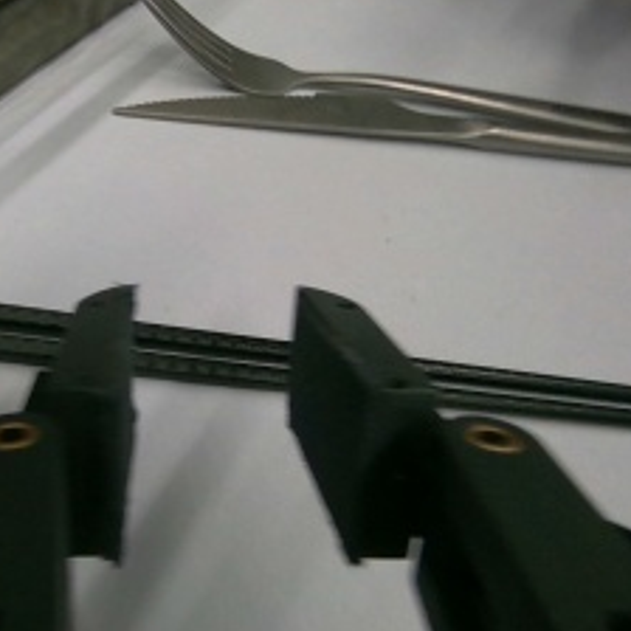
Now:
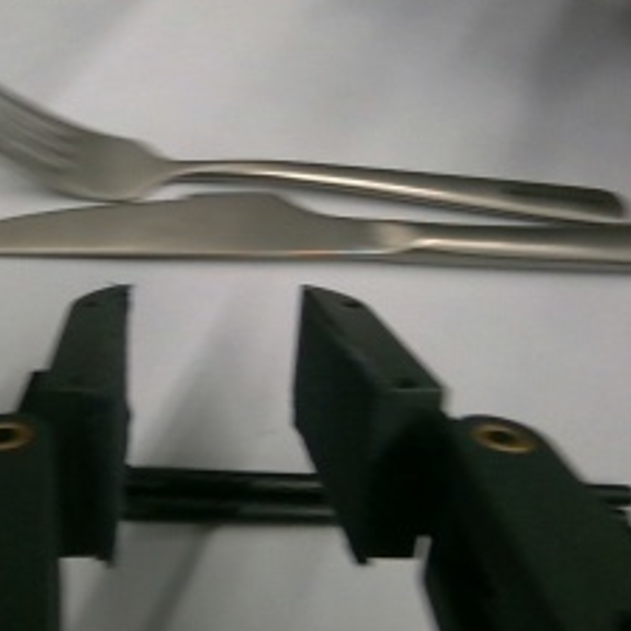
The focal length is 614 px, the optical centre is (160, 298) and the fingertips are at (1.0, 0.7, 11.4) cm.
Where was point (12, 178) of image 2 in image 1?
[195, 67]
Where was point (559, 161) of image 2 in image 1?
[591, 94]
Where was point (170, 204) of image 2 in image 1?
[302, 99]
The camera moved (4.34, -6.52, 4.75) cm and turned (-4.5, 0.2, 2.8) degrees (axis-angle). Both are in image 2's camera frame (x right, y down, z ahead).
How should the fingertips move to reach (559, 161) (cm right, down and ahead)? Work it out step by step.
In image 1: (591, 94)
Lens distortion: small
Without the rotation = (591, 94) rotated by (4.5, -0.2, -2.8) degrees = (589, 18)
Parallax in y = 18 - 161 = -143 px
Pixels from centre = 18 - 298 = -280 px
Depth = (focal length * move down - pixels from centre * move ahead) / parallax = (614 * (-6.52) - (-280) * 4.75) / (-143) = (-4003.28 - (-1330)) / (-143) = -2673.28 / (-143) = 18.7 cm
Right of the camera: about 12.3 cm
Down from the camera: about -4.2 cm
From the fingertips = (right, down, depth) - fingertips = (12.3, -4.2, 18.7) - (1.0, 0.7, 11.4) = (11.3, -4.9, 7.3) cm
Would closing now pinch that exact spot? no
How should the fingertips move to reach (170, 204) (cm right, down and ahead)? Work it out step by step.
In image 1: (302, 99)
Lens distortion: small
Without the rotation = (302, 99) rotated by (4.5, -0.2, -2.8) degrees = (293, 37)
Parallax in y = 37 - 204 = -167 px
Pixels from centre = 37 - 298 = -261 px
Depth = (focal length * move down - pixels from centre * move ahead) / parallax = (614 * (-6.52) - (-261) * 4.75) / (-167) = (-4003.28 - (-1239.75)) / (-167) = -2763.53 / (-167) = 16.5 cm
Right of the camera = (x - centre x) * depth / focal length = (170 - 160) * 16.5 / 614 = 0.3 cm
Down from the camera = (y - centre y) * depth / focal length = (204 - 298) * 16.5 / 614 = -2.5 cm
From the fingertips = (right, down, depth) - fingertips = (0.3, -2.5, 16.5) - (1.0, 0.7, 11.4) = (-0.7, -3.2, 5.1) cm
Would closing now pinch that exact spot? no
